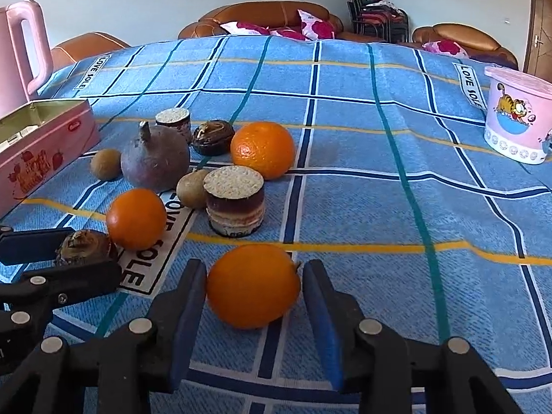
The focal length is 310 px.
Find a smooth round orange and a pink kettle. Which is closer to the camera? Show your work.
Smooth round orange: pixel (252, 282), depth ≈ 10.7 cm
Pink kettle: pixel (1, 81), depth ≈ 35.9 cm
Comparison: 10.7 < 35.9
Closer to the camera: smooth round orange
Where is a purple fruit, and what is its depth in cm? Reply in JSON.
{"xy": [156, 159], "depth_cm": 19.0}
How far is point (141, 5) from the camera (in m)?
2.074
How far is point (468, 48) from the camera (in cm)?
251.0
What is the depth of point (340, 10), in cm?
356.3
